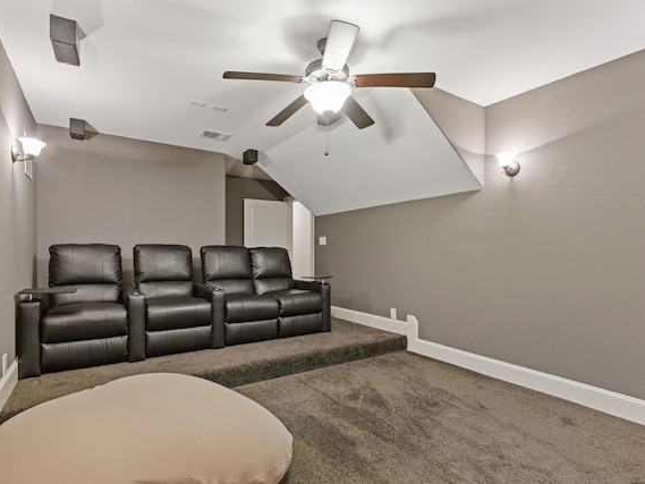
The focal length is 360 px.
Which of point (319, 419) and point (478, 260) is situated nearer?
point (319, 419)

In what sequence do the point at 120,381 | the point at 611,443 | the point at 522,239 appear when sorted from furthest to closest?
the point at 522,239 → the point at 611,443 → the point at 120,381

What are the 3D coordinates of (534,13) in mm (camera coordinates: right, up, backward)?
(1234, 1335, -2133)

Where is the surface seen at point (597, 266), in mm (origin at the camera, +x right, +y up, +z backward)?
(1971, -179, -2633)

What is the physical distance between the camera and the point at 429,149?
3.41 metres

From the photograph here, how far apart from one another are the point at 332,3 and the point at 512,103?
6.58ft

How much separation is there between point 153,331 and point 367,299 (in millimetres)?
2572

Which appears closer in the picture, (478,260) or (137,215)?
(478,260)

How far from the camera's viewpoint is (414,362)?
141 inches

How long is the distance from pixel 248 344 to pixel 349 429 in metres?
1.67

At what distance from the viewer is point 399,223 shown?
4237 mm

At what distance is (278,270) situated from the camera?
463 cm

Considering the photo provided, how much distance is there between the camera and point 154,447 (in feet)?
4.13

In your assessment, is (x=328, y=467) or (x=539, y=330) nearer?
(x=328, y=467)

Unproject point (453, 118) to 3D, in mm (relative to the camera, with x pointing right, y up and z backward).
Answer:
(1155, 1088, -3201)

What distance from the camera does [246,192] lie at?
615 centimetres

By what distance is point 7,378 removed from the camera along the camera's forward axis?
2.29m

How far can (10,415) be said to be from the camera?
2.10 meters

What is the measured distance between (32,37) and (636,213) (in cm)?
419

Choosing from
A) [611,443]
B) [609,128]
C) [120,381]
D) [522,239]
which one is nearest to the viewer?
[120,381]

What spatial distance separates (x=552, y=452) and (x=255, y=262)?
3401mm

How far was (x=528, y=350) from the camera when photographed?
301cm

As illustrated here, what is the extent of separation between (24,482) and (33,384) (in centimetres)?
183
